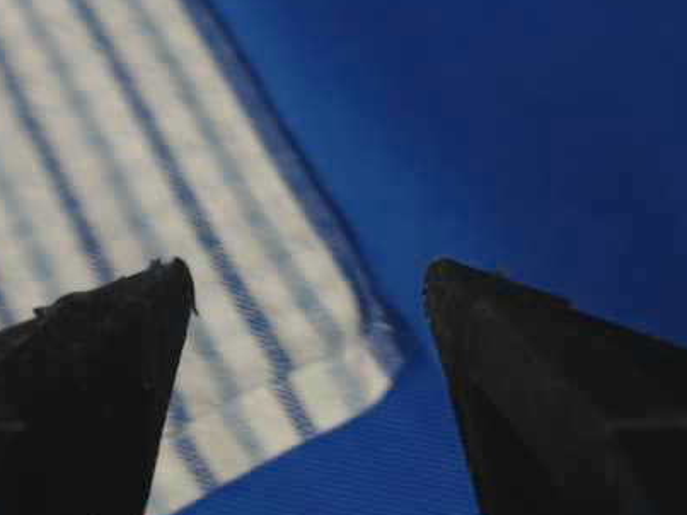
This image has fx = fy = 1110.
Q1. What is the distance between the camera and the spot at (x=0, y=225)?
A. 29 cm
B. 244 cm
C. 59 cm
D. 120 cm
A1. A.

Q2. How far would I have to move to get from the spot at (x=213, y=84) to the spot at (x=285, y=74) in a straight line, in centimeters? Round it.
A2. 2 cm.

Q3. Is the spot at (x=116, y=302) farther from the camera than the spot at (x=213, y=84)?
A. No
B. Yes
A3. A.

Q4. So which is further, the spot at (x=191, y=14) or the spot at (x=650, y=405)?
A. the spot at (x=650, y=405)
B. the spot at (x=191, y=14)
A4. B.

